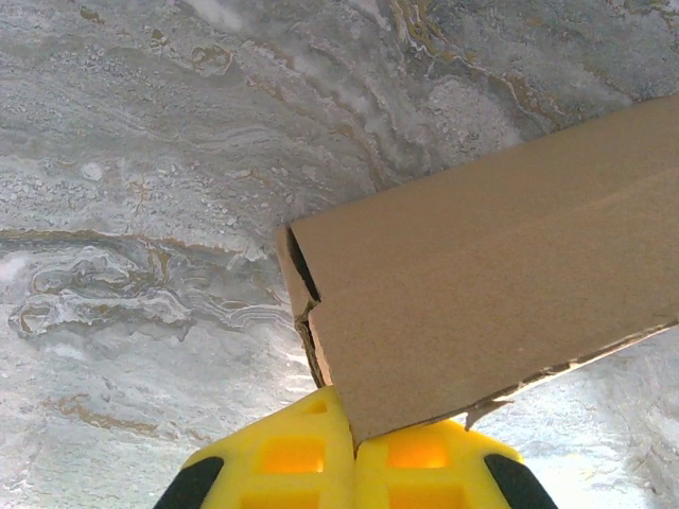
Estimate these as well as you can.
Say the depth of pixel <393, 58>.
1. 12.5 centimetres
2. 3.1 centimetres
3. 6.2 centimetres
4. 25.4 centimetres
4
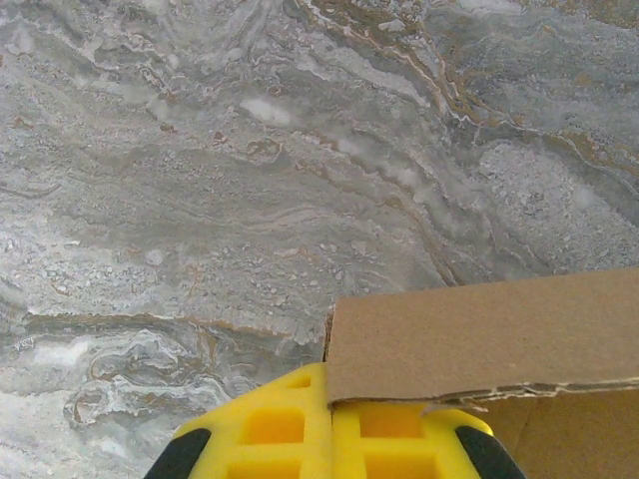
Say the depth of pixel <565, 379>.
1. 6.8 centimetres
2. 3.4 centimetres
1
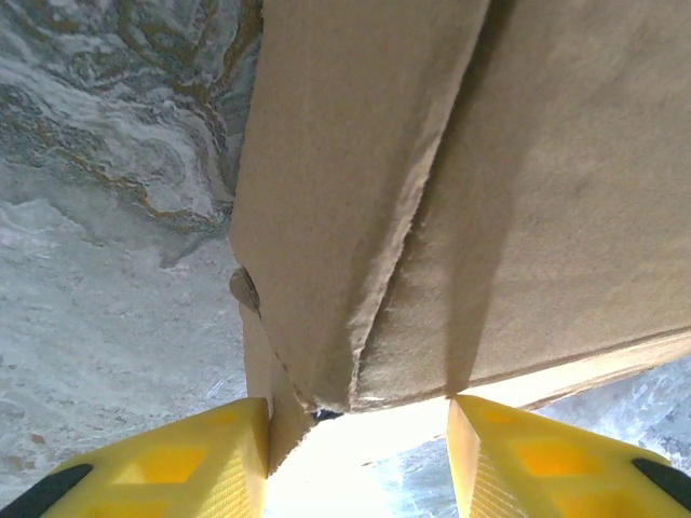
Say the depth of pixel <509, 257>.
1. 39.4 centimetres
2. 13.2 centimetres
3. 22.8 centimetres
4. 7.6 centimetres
4
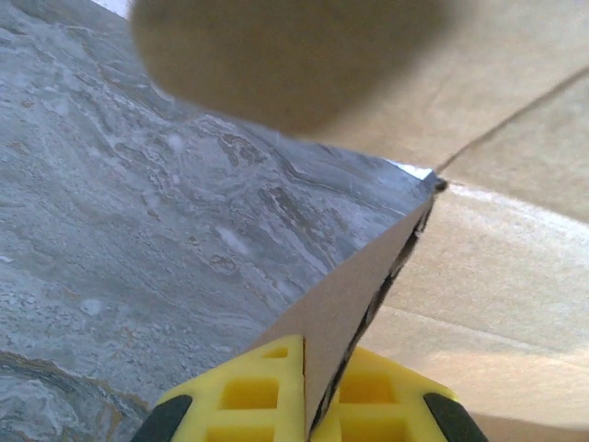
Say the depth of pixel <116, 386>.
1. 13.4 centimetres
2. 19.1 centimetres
2
